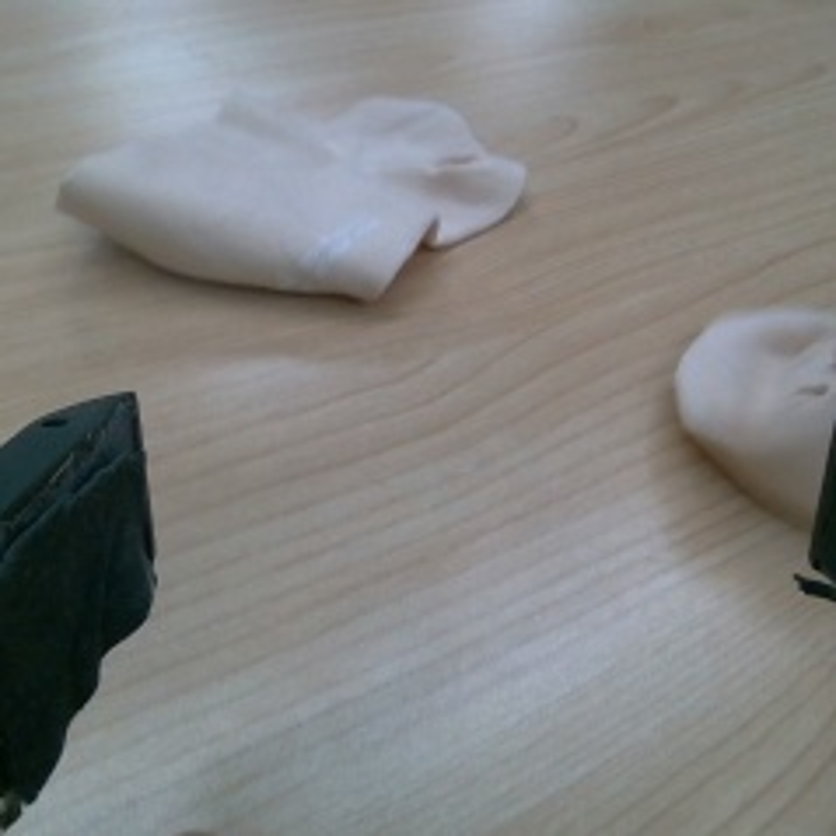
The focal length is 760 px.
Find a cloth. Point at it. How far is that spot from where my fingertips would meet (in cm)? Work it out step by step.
Where the fingertips would meet: at (470, 470), depth ≈ 11.4 cm
Cloth: at (274, 201), depth ≈ 20.8 cm
Forward = object depth − fingertip depth = 20.8 − 11.4 = 9.4 cm
Right of the fingertips ≈ -4.6 cm
Down from the fingertips ≈ -6.8 cm
Straight-line distance = √(forward² + right² + down²) = √(9.4² + (-4.6)² + (-6.8)²) = 12.5 cm
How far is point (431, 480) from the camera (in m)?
0.17
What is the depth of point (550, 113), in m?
0.29
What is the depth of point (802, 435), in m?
0.18
